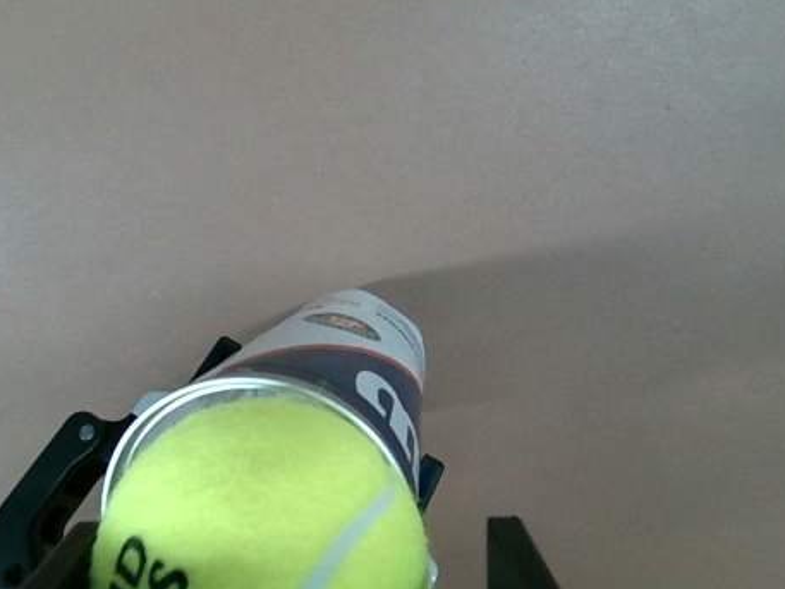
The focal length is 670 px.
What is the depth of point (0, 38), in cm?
34.7
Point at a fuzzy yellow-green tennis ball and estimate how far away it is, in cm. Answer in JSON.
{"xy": [261, 550], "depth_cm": 11.9}
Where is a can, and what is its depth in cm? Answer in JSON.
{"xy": [346, 356], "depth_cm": 18.1}
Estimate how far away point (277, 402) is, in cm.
13.9
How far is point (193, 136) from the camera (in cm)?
34.3
